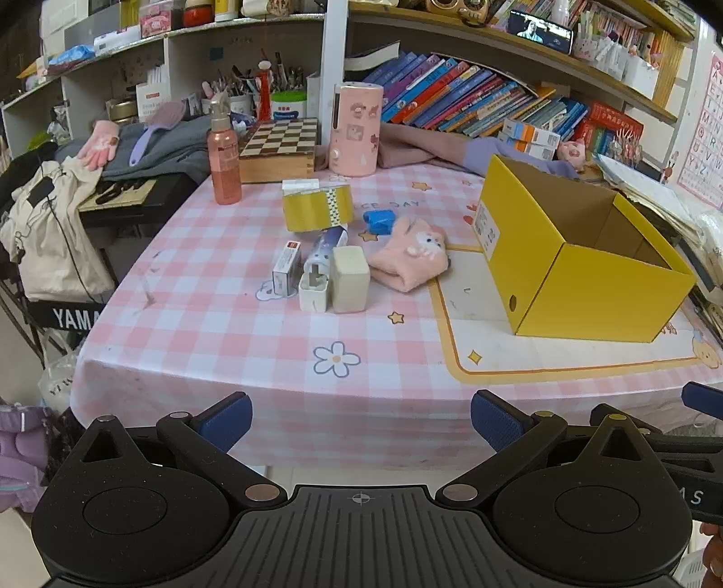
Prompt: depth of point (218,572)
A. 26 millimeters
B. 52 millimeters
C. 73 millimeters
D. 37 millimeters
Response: D. 37 millimeters

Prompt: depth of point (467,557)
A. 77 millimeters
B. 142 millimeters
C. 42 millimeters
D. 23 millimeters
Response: C. 42 millimeters

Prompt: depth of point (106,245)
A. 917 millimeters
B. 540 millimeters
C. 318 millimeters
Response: A. 917 millimeters

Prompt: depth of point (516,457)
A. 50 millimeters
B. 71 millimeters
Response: B. 71 millimeters

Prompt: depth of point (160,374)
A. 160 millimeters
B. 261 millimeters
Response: B. 261 millimeters

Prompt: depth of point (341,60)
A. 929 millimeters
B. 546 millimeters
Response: B. 546 millimeters

